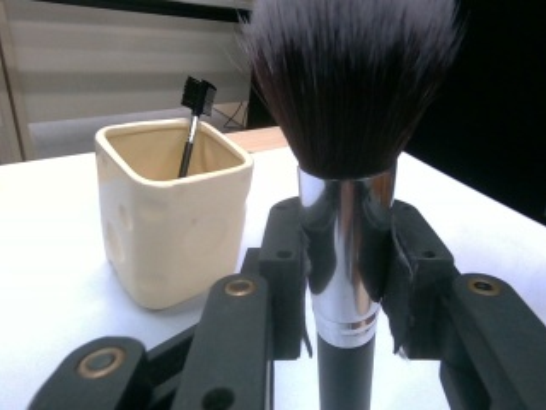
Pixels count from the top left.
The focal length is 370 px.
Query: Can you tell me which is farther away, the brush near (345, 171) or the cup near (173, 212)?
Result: Probably the cup.
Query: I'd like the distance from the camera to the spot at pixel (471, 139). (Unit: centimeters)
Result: It's 104.1 cm away.
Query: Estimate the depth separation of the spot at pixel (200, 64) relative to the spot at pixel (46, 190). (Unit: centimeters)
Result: 126.0 cm farther.
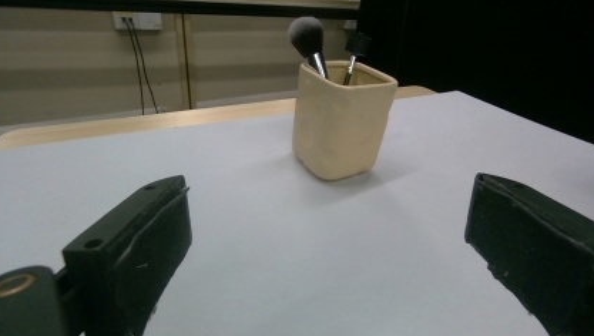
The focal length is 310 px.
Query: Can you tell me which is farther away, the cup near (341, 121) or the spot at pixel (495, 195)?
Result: Probably the cup near (341, 121).
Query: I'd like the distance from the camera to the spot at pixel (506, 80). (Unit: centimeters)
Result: It's 106.2 cm away.
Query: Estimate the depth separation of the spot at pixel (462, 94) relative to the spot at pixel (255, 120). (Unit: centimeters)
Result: 21.6 cm farther.
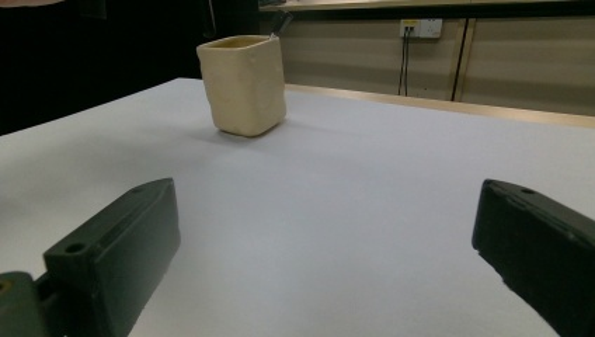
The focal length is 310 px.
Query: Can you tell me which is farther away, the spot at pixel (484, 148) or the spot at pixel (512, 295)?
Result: Probably the spot at pixel (484, 148).
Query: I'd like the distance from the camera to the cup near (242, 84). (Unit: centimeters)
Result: It's 34.2 cm away.
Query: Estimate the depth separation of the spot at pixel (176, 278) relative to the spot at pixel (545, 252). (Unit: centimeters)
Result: 13.6 cm farther.
